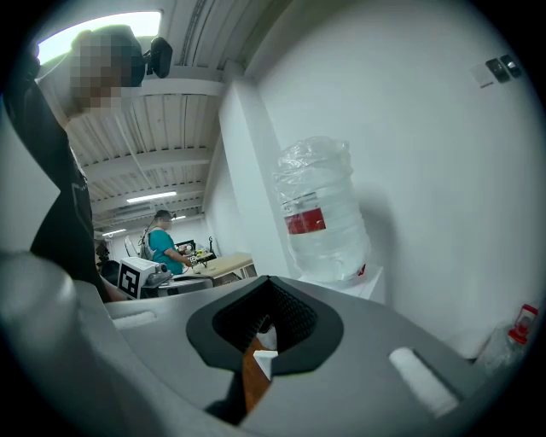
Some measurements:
Does the spot at pixel column 205, row 223 or the spot at pixel column 266, row 263 sit farther from the camera? Answer: The spot at pixel column 205, row 223.
Work out how far the spot at pixel column 226, row 221 is from the camera's viewpoint. Answer: Roughly 2.47 metres.
Work out how far the spot at pixel column 305, row 189 is from the camera's viewpoint. Answer: Roughly 0.34 metres.
Guess how far the spot at pixel column 216, row 249 is from the lens. Answer: Roughly 3.99 metres.
How far is it from the spot at pixel column 305, row 189 over to the spot at pixel column 205, row 223? Answer: Roughly 4.81 metres.
How far from the spot at pixel column 351, row 263 is the spot at pixel column 226, row 221? Answer: Roughly 2.43 metres.
How much farther away does the spot at pixel column 224, row 225 sit than the spot at pixel column 351, row 263? Answer: Roughly 2.33 metres.
For the log: distance between the spot at pixel column 266, row 263 and the spot at pixel column 216, row 249? Answer: Roughly 3.65 metres.
